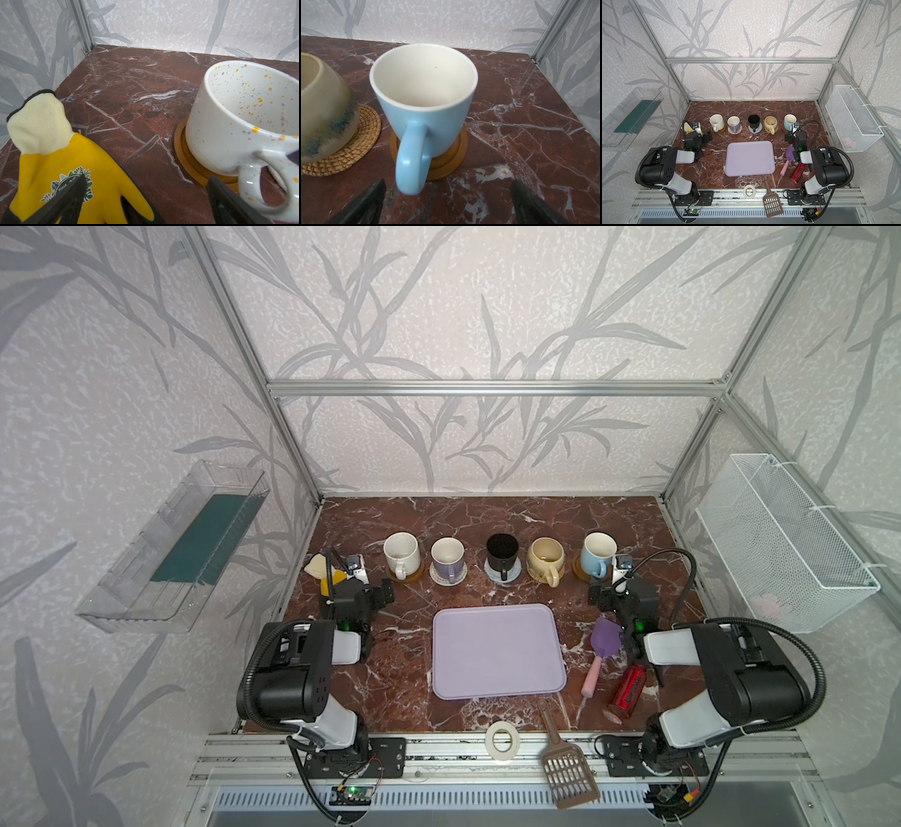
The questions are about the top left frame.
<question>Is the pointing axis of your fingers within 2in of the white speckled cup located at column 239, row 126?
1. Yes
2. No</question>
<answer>2. No</answer>
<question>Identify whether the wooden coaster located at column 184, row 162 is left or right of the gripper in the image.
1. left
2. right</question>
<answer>2. right</answer>
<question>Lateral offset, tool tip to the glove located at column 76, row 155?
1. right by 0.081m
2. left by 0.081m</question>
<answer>2. left by 0.081m</answer>
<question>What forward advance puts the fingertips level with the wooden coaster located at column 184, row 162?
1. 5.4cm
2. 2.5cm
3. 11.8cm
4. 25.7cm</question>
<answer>1. 5.4cm</answer>
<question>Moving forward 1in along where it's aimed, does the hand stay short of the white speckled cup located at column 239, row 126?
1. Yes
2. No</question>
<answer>2. No</answer>
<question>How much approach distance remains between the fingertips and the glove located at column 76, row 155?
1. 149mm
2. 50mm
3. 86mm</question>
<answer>2. 50mm</answer>
